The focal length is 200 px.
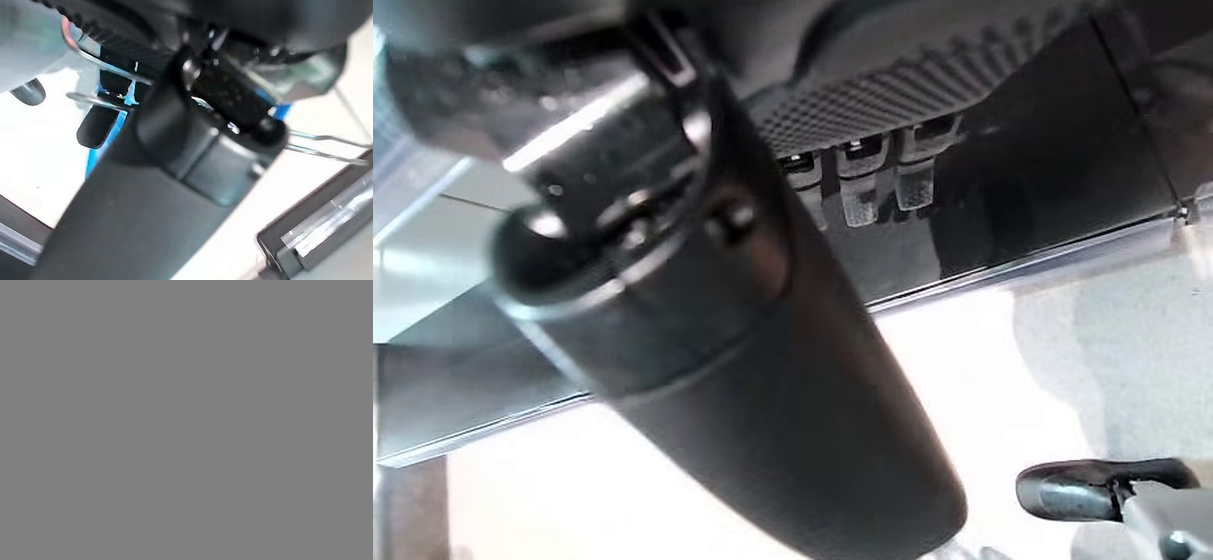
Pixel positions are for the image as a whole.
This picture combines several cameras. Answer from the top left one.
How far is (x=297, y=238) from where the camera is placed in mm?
934

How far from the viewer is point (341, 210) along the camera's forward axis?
0.94 meters

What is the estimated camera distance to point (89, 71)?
0.51 meters

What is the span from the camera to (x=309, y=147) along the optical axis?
0.92m

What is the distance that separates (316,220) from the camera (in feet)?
3.11

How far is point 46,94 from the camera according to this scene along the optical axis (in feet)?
1.63

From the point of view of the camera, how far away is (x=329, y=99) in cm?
84.5

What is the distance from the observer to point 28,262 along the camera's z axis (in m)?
0.51
